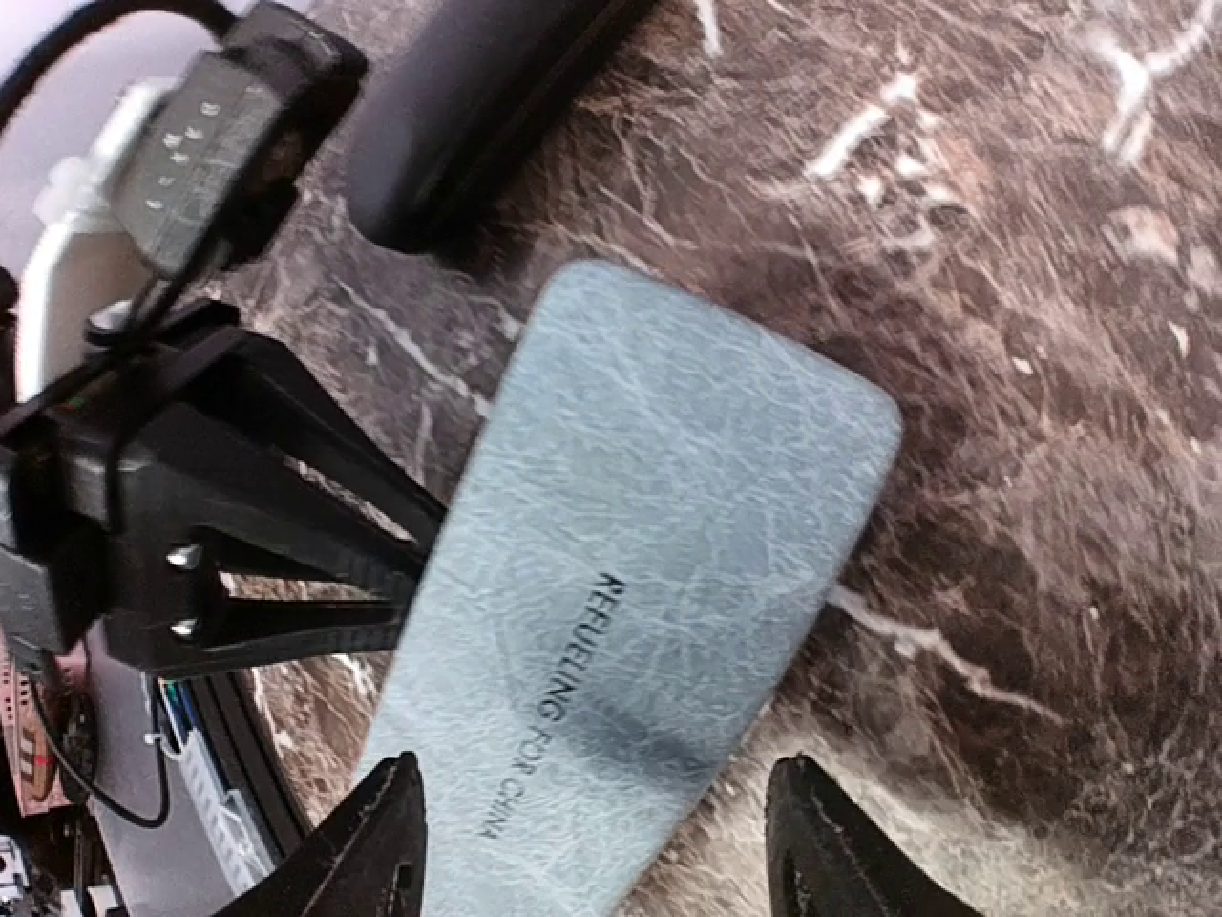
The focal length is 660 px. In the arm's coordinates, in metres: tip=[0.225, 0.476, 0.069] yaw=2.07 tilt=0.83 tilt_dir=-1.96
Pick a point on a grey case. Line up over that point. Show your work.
Grey case: pixel (669, 491)
Where the gripper would land: (653, 764)
Offset right in the image ≈ 0.008 m
Offset up in the image ≈ 0.048 m
Image right, in the arm's axes = (cos(yaw), sin(yaw)) = (cos(2.07), sin(2.07)) = (-0.479, 0.878)
Image up, in the arm's axes = (-sin(yaw), cos(yaw)) = (-0.878, -0.479)
Move = offset right × image right + offset up × image up = 0.008 × (-0.479, 0.878) + 0.048 × (-0.878, -0.479) = (-0.046, -0.016) m
Target = tip + move = (0.225, 0.476) + (-0.046, -0.016) = (0.179, 0.460) m
Length of the move = √((-0.046)² + (-0.016)²) = 0.049 m
Already lined up (within 0.02 m)? 0.049 ≥ 0.02, so no
